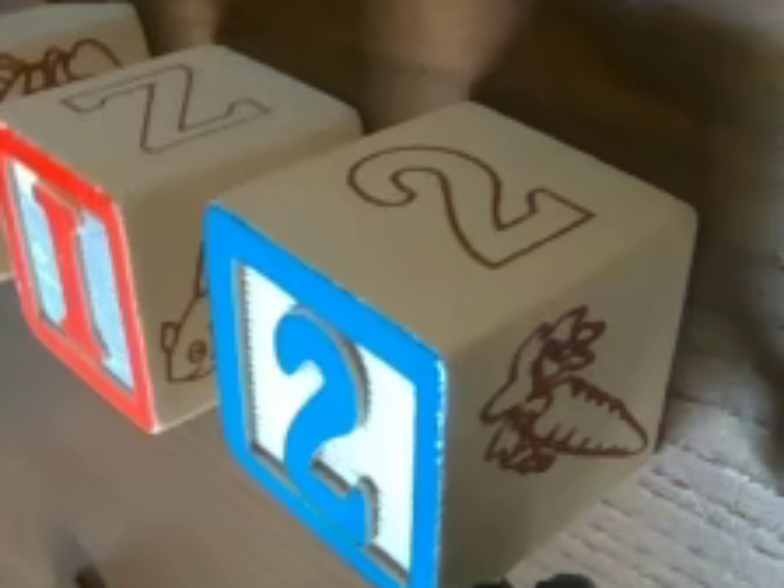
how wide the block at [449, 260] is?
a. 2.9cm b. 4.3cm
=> b.
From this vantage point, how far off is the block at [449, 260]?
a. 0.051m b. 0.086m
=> b.
